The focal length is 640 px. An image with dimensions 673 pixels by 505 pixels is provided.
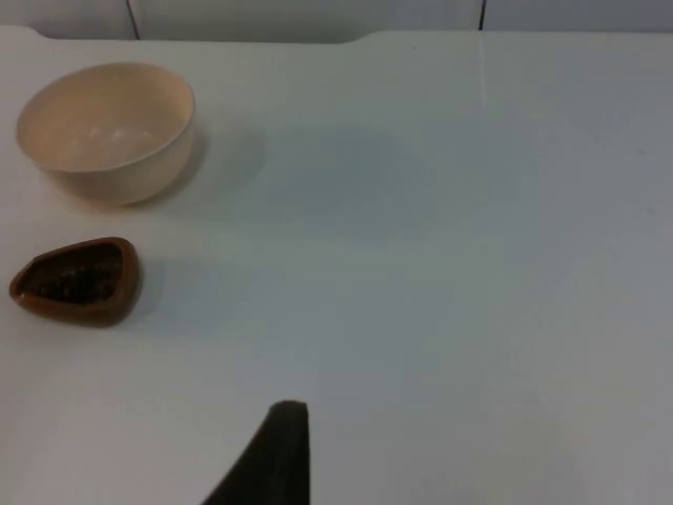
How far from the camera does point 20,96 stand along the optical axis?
2.176ft

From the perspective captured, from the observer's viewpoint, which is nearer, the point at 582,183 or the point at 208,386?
the point at 208,386

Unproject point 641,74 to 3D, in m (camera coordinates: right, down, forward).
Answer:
(0.297, -0.191, 0.628)

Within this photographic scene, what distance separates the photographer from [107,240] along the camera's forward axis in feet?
1.627

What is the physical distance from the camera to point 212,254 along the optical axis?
0.513 metres

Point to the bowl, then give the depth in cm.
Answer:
(106, 132), 58.3 cm

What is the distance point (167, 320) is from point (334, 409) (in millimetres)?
146

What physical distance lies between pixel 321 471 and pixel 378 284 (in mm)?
150

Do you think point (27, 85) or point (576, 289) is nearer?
point (576, 289)

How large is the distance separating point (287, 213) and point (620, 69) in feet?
1.202

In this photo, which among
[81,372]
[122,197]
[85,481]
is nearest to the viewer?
[85,481]

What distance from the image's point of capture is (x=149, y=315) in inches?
18.82

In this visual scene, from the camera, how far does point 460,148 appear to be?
0.575 metres

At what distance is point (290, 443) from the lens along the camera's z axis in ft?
0.326

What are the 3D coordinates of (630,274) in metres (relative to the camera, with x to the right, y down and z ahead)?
(0.216, 0.002, 0.474)

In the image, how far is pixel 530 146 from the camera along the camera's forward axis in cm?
57.0

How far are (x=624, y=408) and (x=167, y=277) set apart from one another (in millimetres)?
336

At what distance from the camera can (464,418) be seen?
0.409 m
